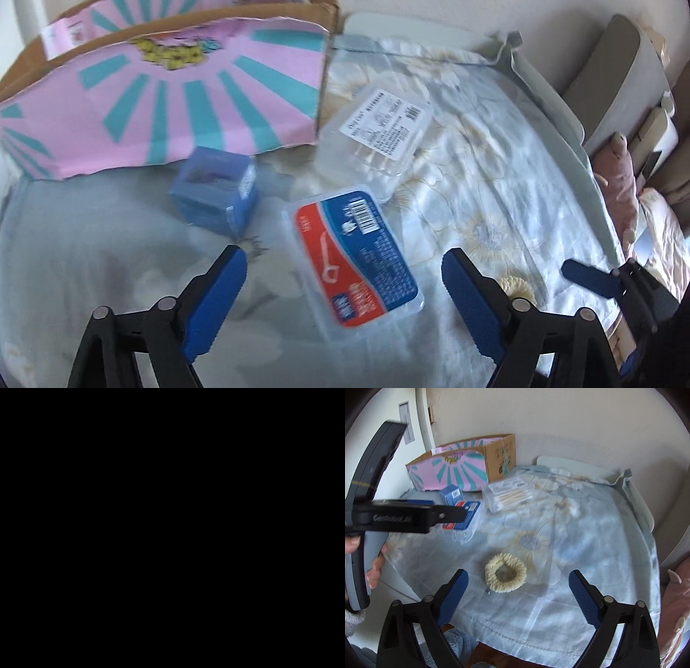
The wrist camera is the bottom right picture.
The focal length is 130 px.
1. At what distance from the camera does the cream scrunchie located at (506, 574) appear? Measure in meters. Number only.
0.140
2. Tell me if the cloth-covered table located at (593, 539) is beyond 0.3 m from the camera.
no
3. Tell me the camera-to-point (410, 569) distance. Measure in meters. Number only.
0.141
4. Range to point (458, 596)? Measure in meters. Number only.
0.084
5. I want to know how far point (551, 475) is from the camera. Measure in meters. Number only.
0.284
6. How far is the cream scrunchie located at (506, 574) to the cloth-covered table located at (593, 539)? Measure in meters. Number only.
0.126
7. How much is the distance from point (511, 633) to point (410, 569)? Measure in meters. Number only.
0.162
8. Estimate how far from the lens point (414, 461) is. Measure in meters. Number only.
0.279
